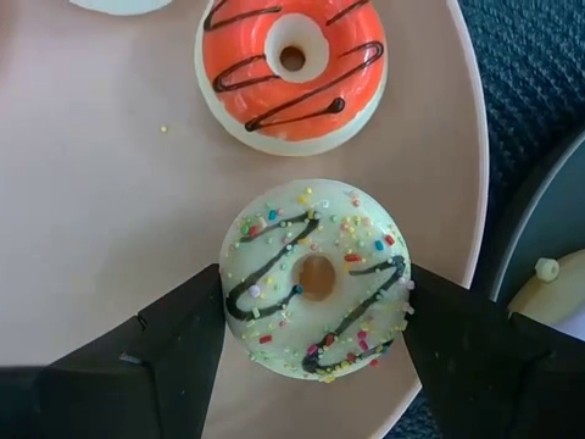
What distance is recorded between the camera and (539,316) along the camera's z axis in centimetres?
11.0

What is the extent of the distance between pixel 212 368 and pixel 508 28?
5.27 inches

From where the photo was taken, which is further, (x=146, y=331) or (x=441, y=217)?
(x=441, y=217)

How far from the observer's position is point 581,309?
0.105 meters

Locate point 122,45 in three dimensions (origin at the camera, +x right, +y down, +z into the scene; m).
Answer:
(-0.046, -0.047, 0.106)

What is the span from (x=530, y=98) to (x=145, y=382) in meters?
0.139

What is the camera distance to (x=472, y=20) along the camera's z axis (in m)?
0.125

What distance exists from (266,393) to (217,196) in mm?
61

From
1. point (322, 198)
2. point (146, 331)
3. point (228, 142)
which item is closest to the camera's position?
point (146, 331)

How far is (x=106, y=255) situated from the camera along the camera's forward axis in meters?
0.112

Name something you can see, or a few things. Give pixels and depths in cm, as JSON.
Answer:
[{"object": "small pale tan donut", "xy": [316, 279], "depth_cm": 9.6}, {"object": "orange donut", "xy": [293, 64], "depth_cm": 10.5}]

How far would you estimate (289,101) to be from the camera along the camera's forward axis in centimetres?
9.5

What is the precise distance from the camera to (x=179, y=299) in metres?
0.082

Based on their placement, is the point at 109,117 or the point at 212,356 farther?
the point at 109,117

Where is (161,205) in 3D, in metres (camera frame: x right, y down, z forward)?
(-0.037, -0.004, 0.112)

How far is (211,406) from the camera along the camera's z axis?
0.120 meters

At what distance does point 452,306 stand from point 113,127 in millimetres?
97

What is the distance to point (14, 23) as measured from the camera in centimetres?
10.1
